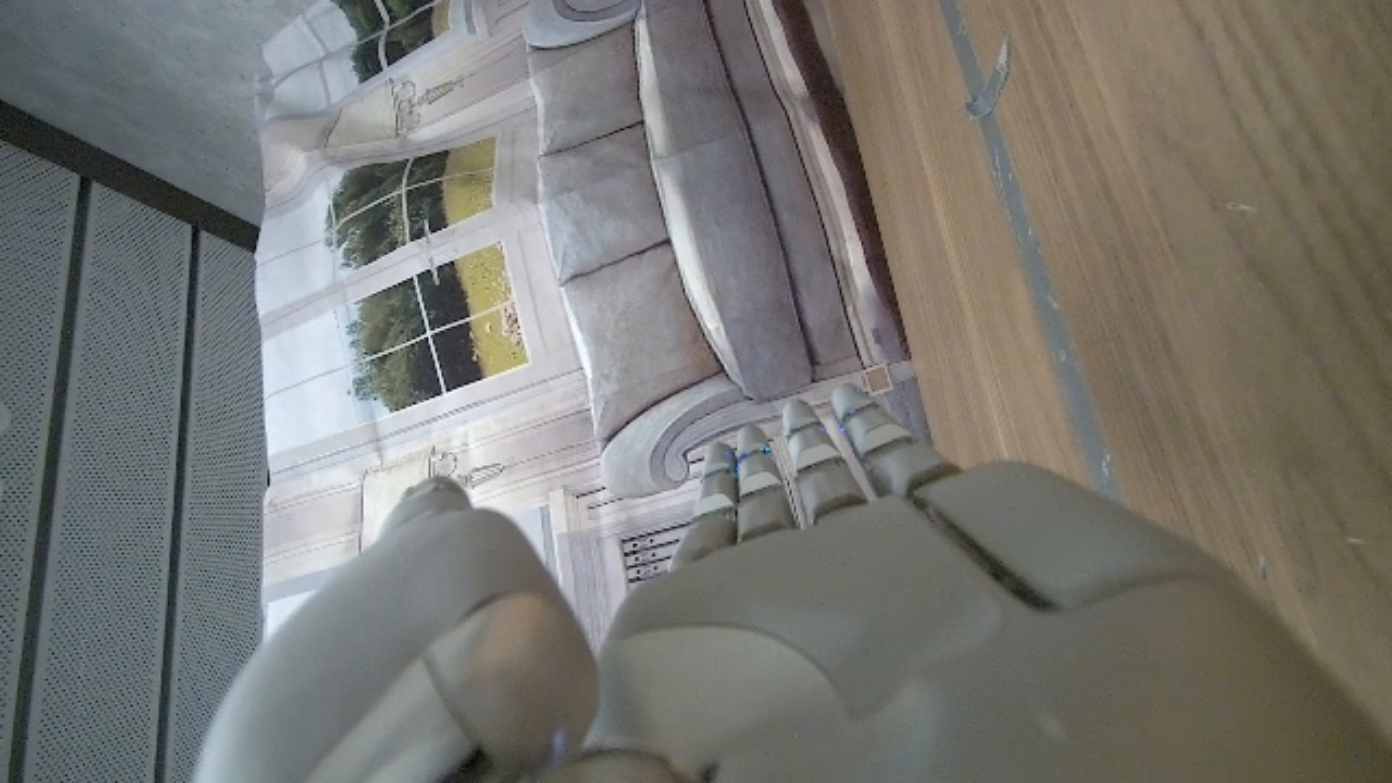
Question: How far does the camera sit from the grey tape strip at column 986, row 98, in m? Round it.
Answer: 0.25

